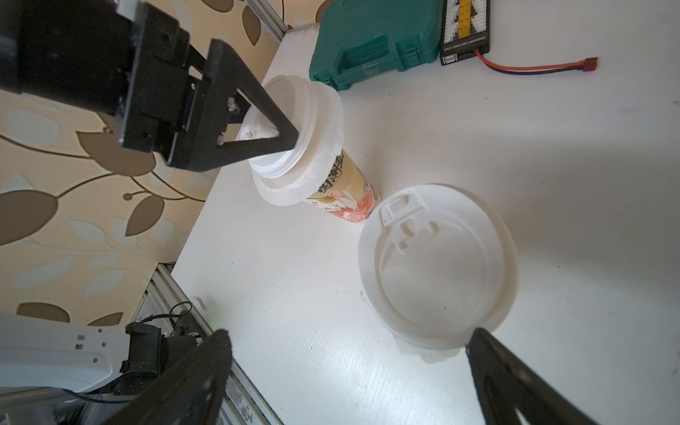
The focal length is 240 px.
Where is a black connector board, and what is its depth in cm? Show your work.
Location: (466, 30)
Edge pixels: (442, 32), (489, 32)
Size in the image = 489 - 442 = 47 px
Physical size ≈ 7.0 cm
Depth = focal length · physical size / size in the image = 240 · 7.0 / 47 = 35.7 cm
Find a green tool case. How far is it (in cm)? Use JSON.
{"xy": [376, 36], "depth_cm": 41.1}
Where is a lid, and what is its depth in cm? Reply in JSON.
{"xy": [437, 259], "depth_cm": 13.3}
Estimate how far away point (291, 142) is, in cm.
19.6
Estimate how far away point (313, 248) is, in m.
0.402
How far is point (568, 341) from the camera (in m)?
0.219
